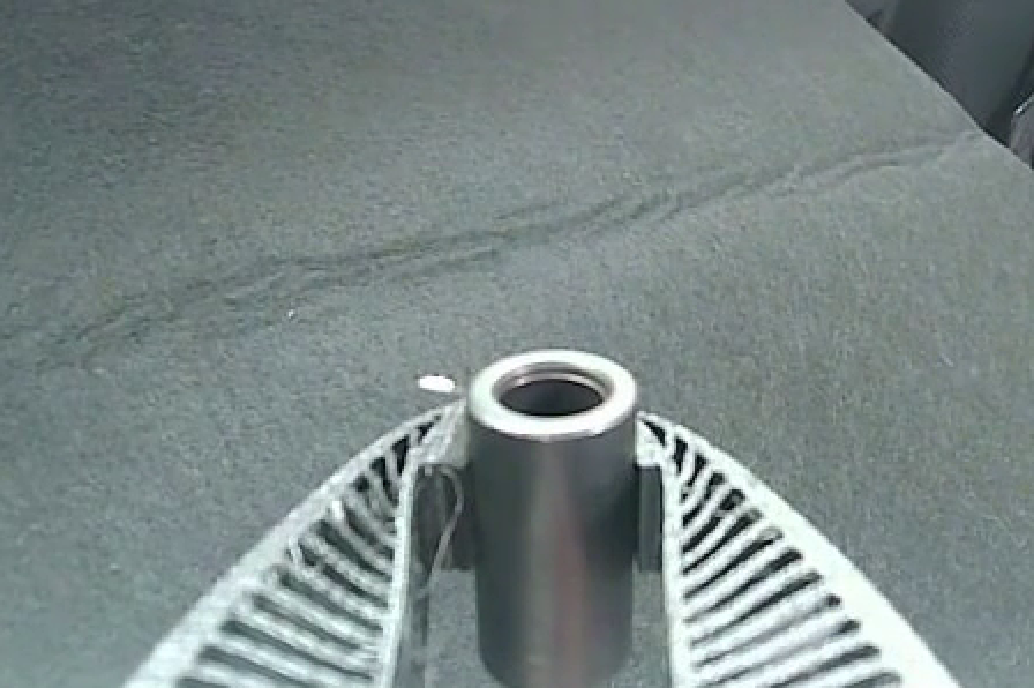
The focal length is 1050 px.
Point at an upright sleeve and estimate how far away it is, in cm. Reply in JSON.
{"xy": [555, 534], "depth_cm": 11.9}
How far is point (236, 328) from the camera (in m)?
0.27
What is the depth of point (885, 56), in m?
0.52
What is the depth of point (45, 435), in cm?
22.7
